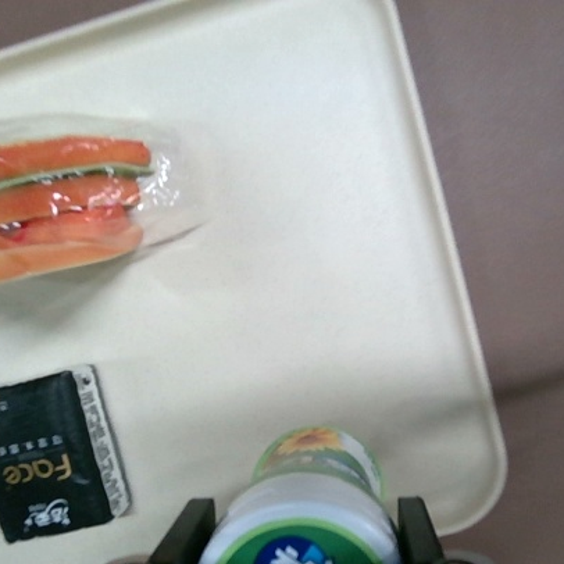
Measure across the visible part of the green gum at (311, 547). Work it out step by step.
True span ≈ 4.6 cm
Edges: (206, 547), (397, 547)
Apparent span = 397 − 206 = 191 px
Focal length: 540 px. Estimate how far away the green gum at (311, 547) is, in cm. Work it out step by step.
Distance = focal length × true span / apparent span = 540 × 4.6 / 191 = 13.0 cm
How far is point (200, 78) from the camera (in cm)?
24.9
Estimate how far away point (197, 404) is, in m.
0.264
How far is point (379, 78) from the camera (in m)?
0.244
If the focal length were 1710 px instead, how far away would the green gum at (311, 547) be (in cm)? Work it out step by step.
Distance = focal length × true span / apparent span = 1710 × 4.6 / 191 = 41.2 cm
